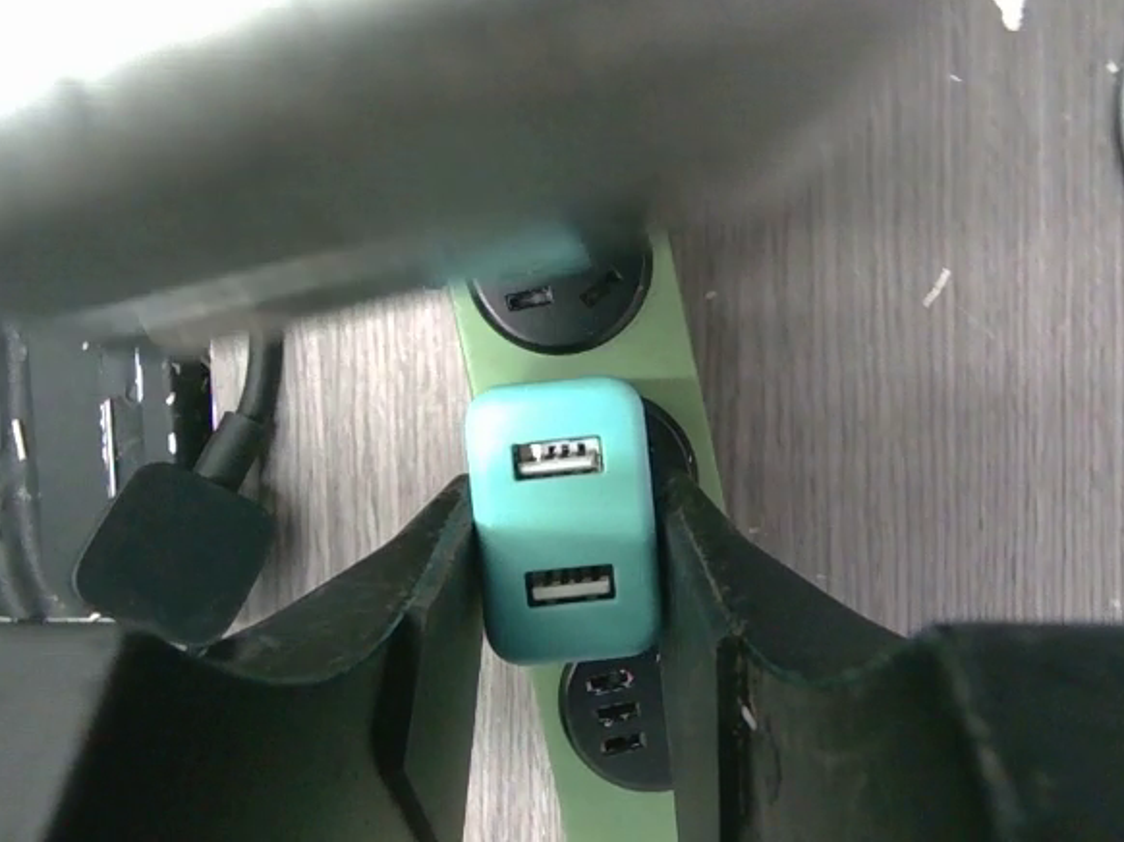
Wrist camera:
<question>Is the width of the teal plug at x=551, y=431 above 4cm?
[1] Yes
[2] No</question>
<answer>2</answer>
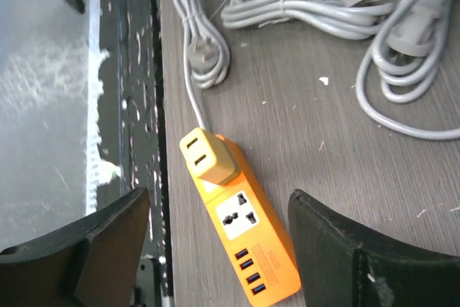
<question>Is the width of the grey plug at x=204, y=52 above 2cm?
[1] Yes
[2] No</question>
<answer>1</answer>
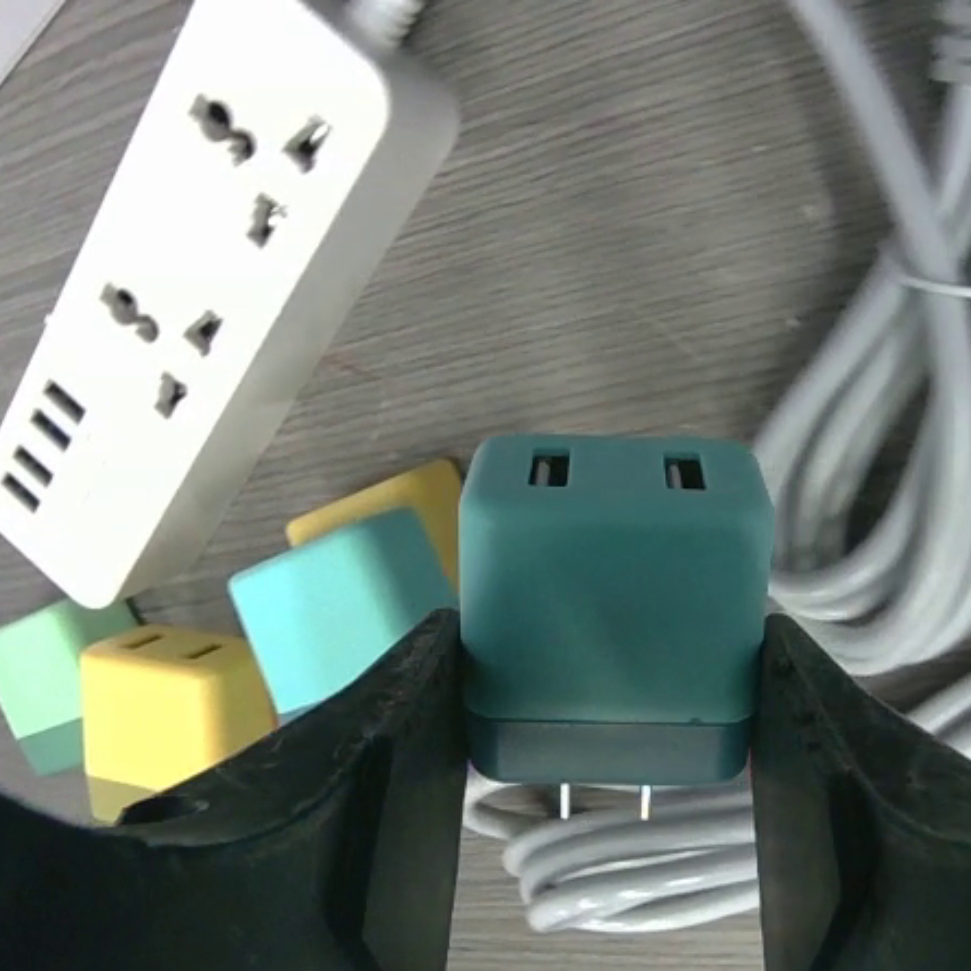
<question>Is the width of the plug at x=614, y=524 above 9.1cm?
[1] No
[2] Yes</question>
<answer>1</answer>
